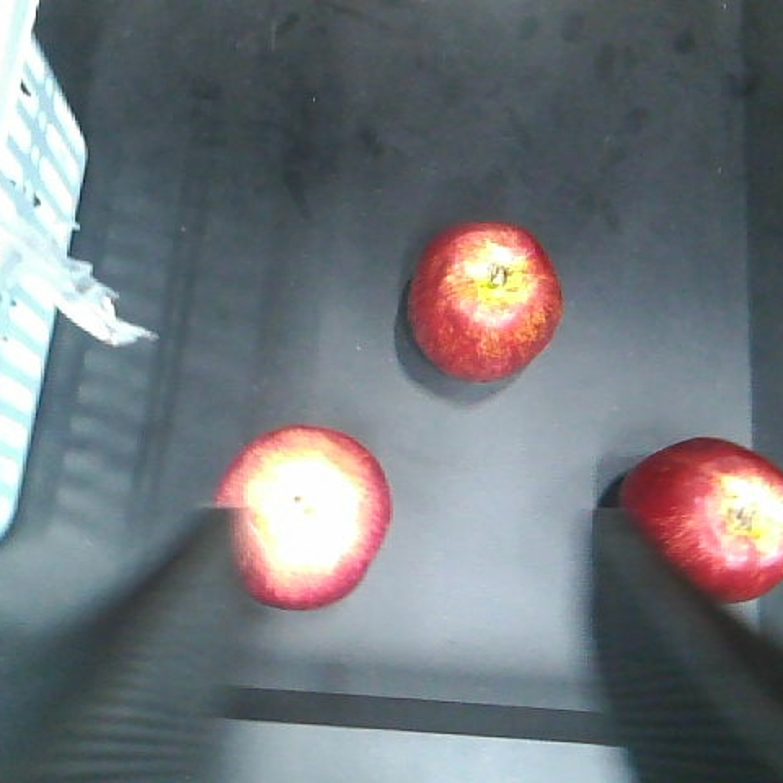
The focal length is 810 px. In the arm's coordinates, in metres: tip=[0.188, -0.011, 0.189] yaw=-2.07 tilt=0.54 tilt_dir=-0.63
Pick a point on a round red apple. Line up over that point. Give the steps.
Round red apple: at (310, 488)
Going straight down, the gripper lands at: (361, 517)
Gap right in the image: about -0.023 m
Gap up in the image: about 0.013 m
Image right, in the arm's axes = (cos(yaw), sin(yaw)) = (cos(-2.07), sin(-2.07)) = (-0.479, -0.878)
Image up, in the arm's axes = (-sin(yaw), cos(yaw)) = (0.878, -0.479)
Move = gap right * image right + gap up * image up = -0.023 * (-0.479, -0.878) + 0.013 * (0.878, -0.479) = (0.022, 0.014) m
New position = tip + move = (0.188, -0.011) + (0.022, 0.014) = (0.210, 0.003) m
Length of the move = sqrt(0.022^2 + 0.014^2) = 0.026 m
Already lined up (within 0.02 m)? 0.026 >= 0.02, so no
